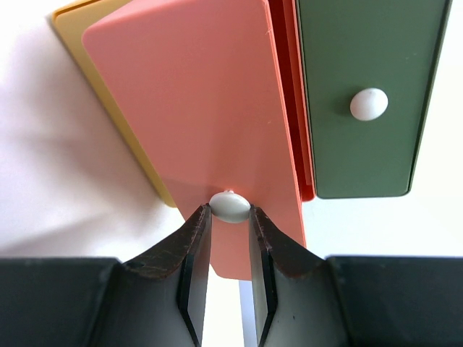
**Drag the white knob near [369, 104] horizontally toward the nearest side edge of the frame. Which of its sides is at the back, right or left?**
left

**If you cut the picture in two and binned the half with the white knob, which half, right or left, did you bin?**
right

